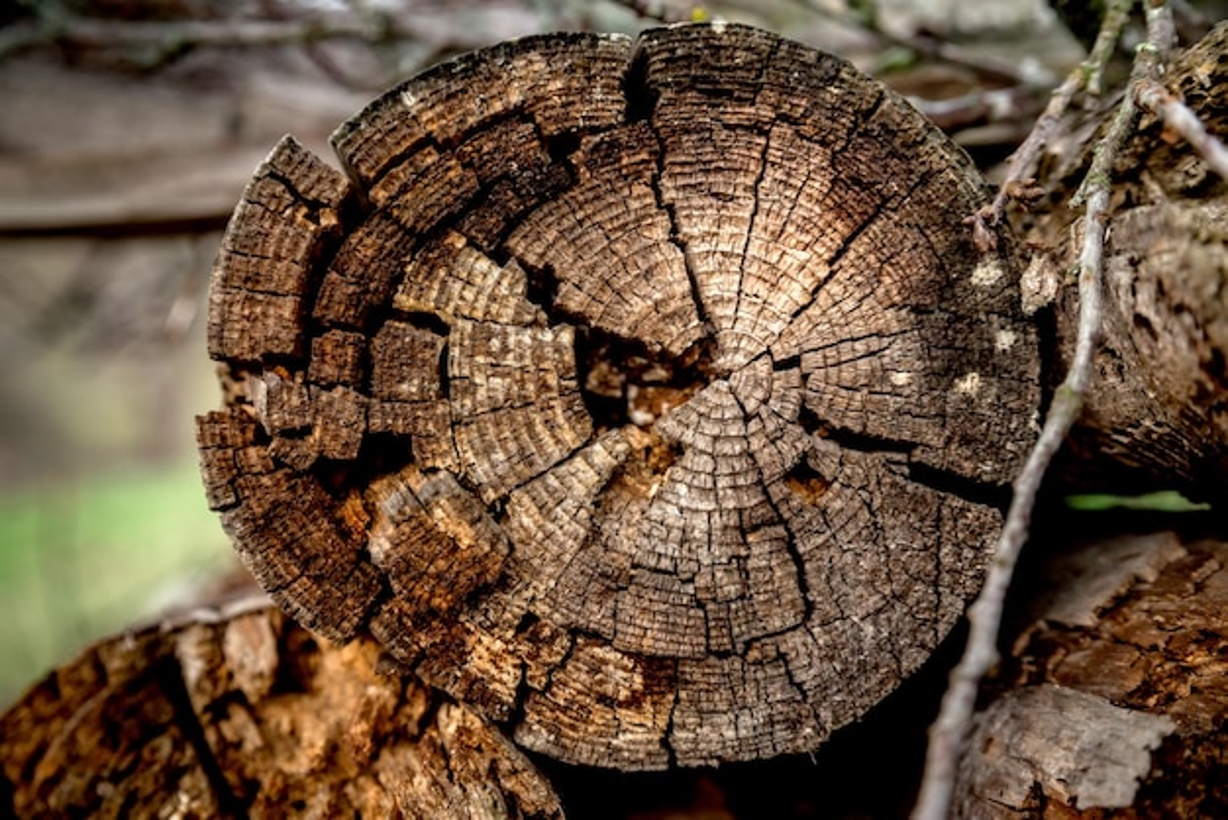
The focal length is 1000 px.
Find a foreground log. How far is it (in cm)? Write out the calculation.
Pixel: (624, 391)
Endpoints: (212, 350), (1030, 426)
Apparent span = sqrt((1030 - 212)^2 + (426 - 350)^2) = 822 px
Physical span ≈ 28.0 cm
Depth = focal length * physical span / apparent span = 1000 * 28.0 / 822 = 34.1 cm
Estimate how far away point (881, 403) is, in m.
0.343
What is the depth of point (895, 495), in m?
0.344
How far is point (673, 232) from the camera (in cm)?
34.5
